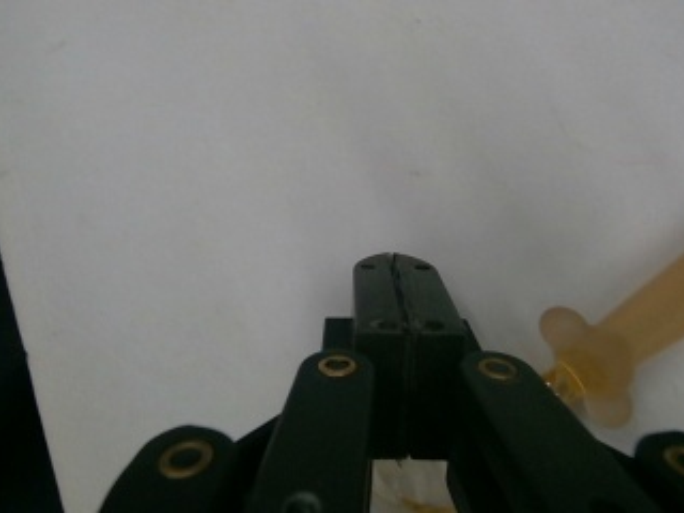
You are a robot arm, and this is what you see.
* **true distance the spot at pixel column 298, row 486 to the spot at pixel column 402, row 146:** 95 mm
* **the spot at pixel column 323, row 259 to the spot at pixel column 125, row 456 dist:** 64 mm
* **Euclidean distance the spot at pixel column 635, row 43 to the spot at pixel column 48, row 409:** 180 mm
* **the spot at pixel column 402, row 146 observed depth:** 124 mm
